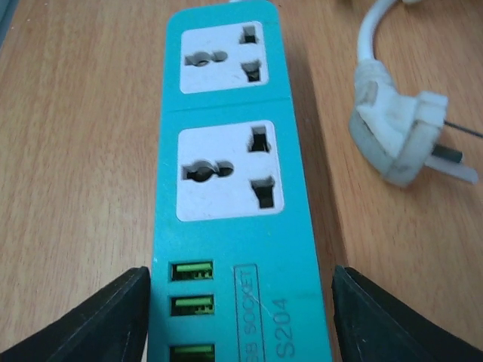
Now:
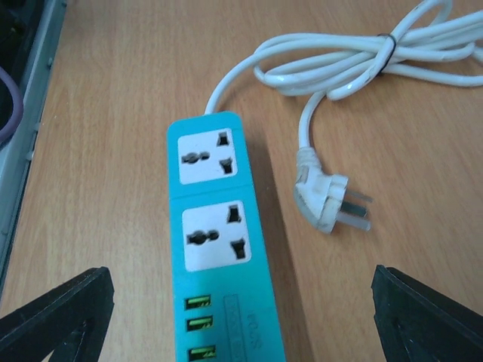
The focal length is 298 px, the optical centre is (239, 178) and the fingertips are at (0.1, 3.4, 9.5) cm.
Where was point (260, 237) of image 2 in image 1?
[300, 177]
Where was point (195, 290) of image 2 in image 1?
[188, 252]
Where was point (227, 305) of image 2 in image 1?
[239, 279]
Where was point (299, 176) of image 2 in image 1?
[364, 94]
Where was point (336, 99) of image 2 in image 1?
[415, 3]
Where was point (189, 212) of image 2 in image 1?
[189, 133]
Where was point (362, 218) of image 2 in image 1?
[459, 164]
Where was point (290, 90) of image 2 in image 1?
out of view
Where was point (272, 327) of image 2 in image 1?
[313, 323]
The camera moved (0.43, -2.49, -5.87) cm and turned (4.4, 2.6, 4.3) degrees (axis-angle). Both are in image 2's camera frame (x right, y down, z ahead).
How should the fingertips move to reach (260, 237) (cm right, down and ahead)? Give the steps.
Match in image 1: (300, 177)
Lens distortion: small
Without the rotation = (300, 177) rotated by (-4.4, -2.6, -4.3) degrees = (287, 196)
Shift in y = 196 - 237 = -41 px
Pixels from centre = 196 - 178 = 18 px
Depth = (focal length * move down - pixels from centre * move ahead) / shift = (298 * (-2.49) - 18 * (-5.87)) / (-41) = (-742.02 - (-105.66)) / (-41) = -636.36 / (-41) = 15.5 cm
Right of the camera = (x - centre x) * depth / focal length = (260 - 239) * 15.5 / 298 = 1.1 cm
Down from the camera = (y - centre y) * depth / focal length = (237 - 178) * 15.5 / 298 = 3.1 cm
From the fingertips = (right, down, depth) - fingertips = (1.1, 3.1, 15.5) - (0.1, 3.4, 9.5) = (1.0, -0.3, 6.0) cm
Between the fingers? no
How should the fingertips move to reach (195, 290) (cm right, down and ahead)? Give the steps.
Match in image 1: (188, 252)
Lens distortion: small
Without the rotation = (188, 252) rotated by (-4.4, -2.6, -4.3) degrees = (179, 282)
Shift in x = 179 - 195 = -16 px
Pixels from centre = 179 - 239 = -60 px
Depth = (focal length * move right - pixels from centre * move ahead) / shift = (298 * 0.43 - (-60) * (-5.87)) / (-16) = (128.14 - 352.2) / (-16) = -224.06 / (-16) = 14.0 cm
Right of the camera = (x - centre x) * depth / focal length = (195 - 239) * 14.0 / 298 = -2.1 cm
Down from the camera = (y - centre y) * depth / focal length = (290 - 178) * 14.0 / 298 = 5.3 cm
From the fingertips = (right, down, depth) - fingertips = (-2.1, 5.3, 14.0) - (0.1, 3.4, 9.5) = (-2.2, 1.9, 4.5) cm
Between the fingers? no
